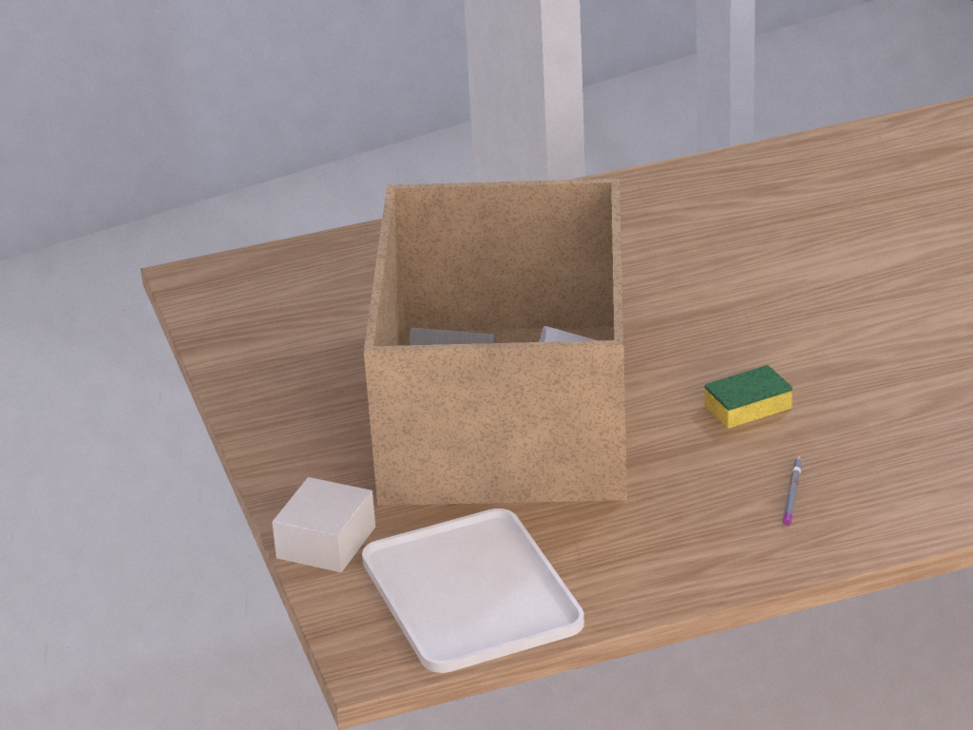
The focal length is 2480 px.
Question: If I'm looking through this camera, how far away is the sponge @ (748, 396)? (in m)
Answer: 3.08 m.

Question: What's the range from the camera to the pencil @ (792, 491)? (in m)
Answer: 2.94 m.

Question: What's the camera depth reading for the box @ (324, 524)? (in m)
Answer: 2.86 m.

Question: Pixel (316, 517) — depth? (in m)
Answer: 2.87 m.

